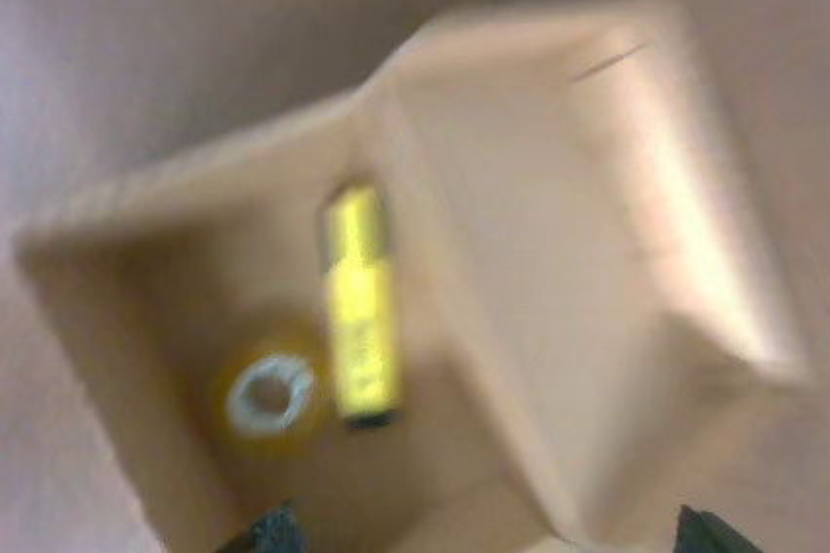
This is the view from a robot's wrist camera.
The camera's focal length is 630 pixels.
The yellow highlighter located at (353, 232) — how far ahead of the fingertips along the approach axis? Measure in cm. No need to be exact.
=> 24 cm
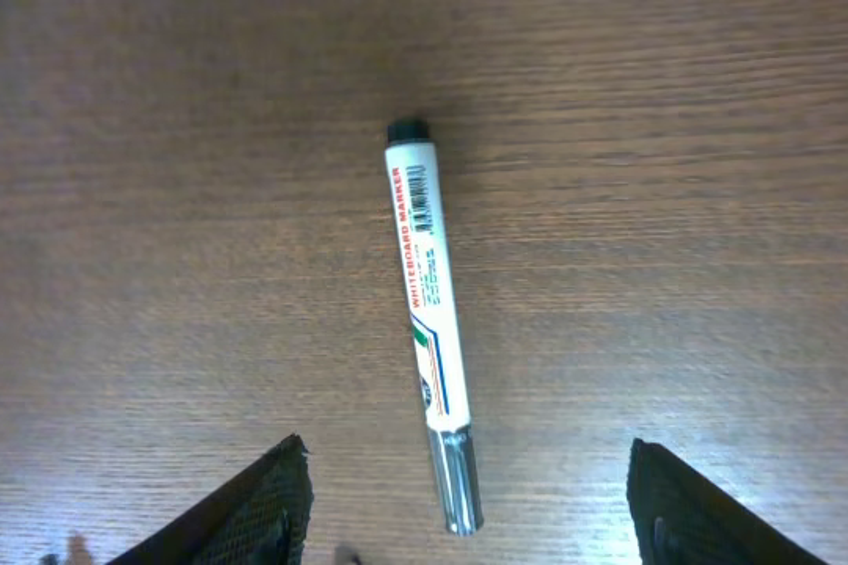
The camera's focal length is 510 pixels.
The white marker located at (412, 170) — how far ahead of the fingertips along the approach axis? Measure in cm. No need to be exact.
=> 9 cm
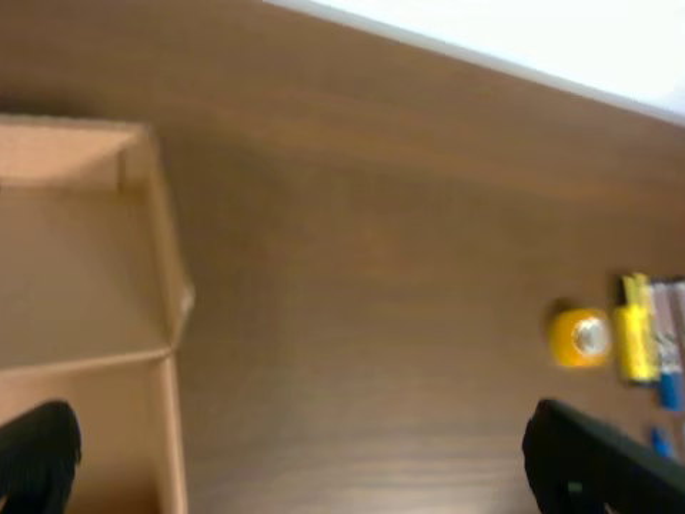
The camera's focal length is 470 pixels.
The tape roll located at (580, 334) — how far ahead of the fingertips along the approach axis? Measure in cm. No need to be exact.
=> 30 cm
